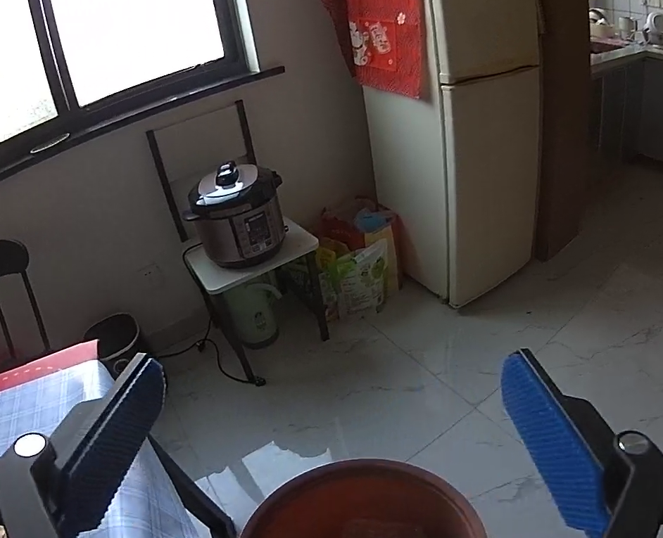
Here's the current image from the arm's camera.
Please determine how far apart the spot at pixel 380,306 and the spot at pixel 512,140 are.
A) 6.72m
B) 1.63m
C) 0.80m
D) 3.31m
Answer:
C) 0.80m
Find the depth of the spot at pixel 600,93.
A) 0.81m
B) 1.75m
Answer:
B) 1.75m
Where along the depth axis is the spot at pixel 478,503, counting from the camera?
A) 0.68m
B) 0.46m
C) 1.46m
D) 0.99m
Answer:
D) 0.99m
